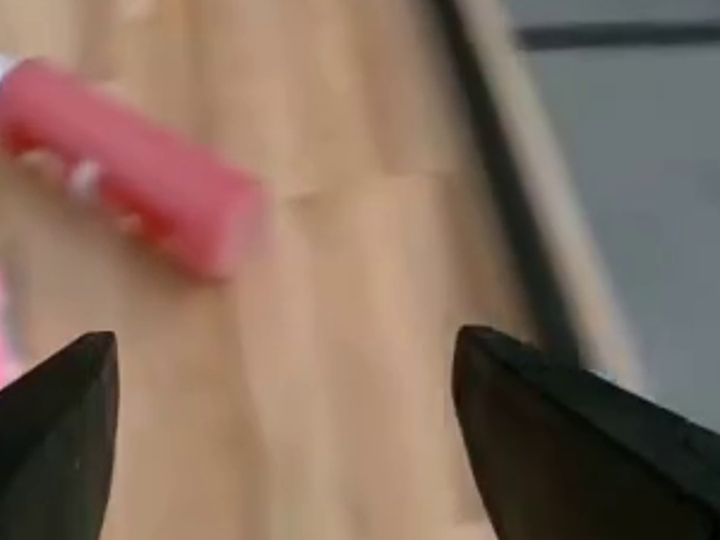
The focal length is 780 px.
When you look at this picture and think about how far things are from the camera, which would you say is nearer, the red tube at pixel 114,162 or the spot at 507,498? The spot at 507,498.
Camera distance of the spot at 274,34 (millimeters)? 453 mm.
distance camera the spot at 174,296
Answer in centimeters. 36.1 cm.
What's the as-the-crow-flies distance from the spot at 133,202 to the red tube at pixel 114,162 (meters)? 0.021 m.
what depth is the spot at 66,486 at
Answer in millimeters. 78 mm.
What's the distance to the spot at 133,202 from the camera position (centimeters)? 34.1 cm.
